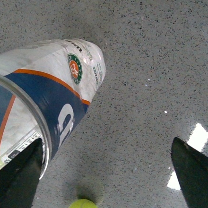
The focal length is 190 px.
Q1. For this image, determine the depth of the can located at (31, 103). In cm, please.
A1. 9.1 centimetres, roughly.

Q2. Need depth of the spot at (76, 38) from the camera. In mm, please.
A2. Its depth is about 268 millimetres.

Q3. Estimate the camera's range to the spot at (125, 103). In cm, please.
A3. Looks like 30.0 centimetres.

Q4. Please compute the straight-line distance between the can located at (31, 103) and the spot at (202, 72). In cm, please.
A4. I get 25.0 centimetres.

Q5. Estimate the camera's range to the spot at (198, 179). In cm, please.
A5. It's about 8.3 centimetres away.

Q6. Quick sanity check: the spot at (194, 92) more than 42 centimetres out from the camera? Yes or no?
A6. No.

